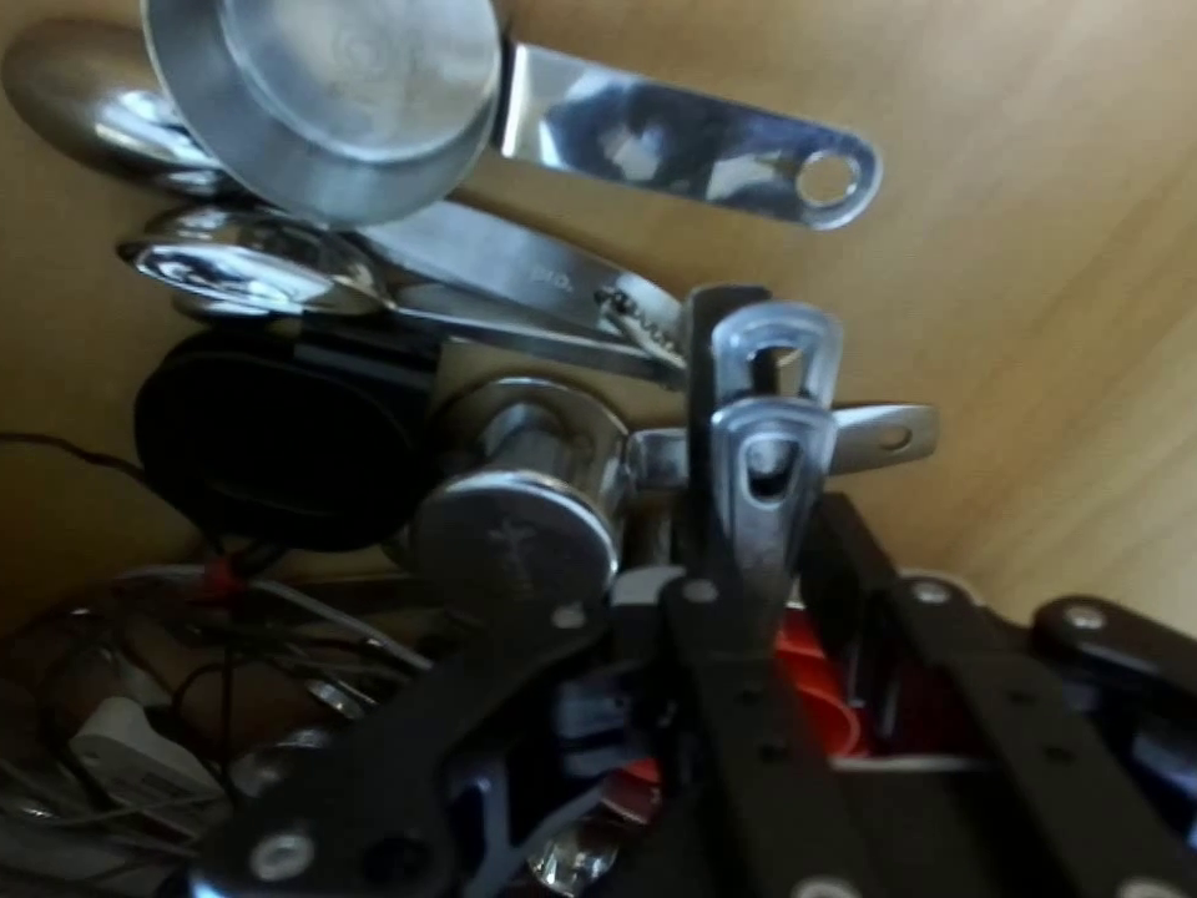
[INFO] the shiny silver handle at (597, 122) longest visible dimension: 6 centimetres
[INFO] the shiny silver handle at (597, 122) z-depth: 15 centimetres
